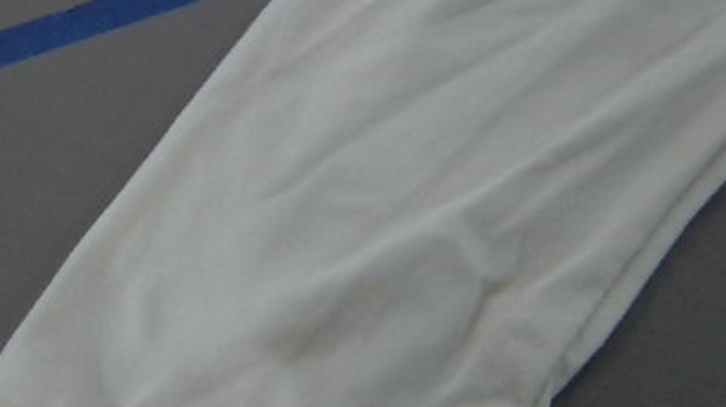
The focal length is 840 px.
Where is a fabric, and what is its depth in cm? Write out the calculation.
Pixel: (325, 317)
Edges: (272, 4), (636, 289)
Span in the image = √((636 − 272)² + (289 − 4)²) = 462 px
Physical span ≈ 11.0 cm
Depth = focal length × physical span ÷ span in the image = 840 × 11.0 ÷ 462 = 20.0 cm
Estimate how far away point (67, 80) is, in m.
0.21
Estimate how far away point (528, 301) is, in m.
0.19
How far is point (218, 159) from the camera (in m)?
0.20
